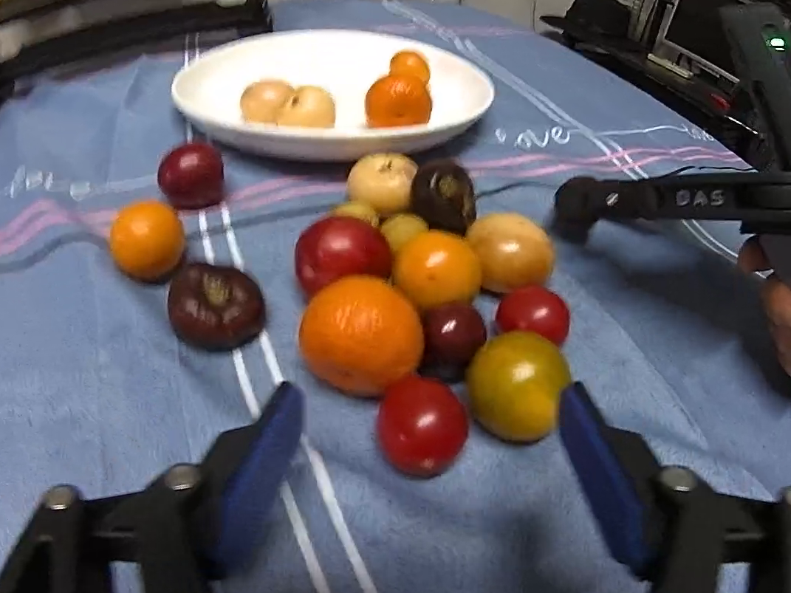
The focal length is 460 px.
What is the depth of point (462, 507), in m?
0.136
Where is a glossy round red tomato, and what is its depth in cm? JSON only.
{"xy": [422, 425], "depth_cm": 13.6}
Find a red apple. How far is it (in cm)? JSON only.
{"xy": [189, 172], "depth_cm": 21.5}
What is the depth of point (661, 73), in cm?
102.4
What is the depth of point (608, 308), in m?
0.219
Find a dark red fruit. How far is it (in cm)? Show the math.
Position in the image: (456, 331)
Edges: (454, 302), (454, 379)
Apparent size = 379 - 302 = 77 px
Real size ~ 3.0 cm
Depth = focal length * real size / apparent size = 460 * 3.0 / 77 = 17.9 cm
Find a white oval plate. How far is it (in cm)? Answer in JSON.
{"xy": [345, 62], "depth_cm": 40.6}
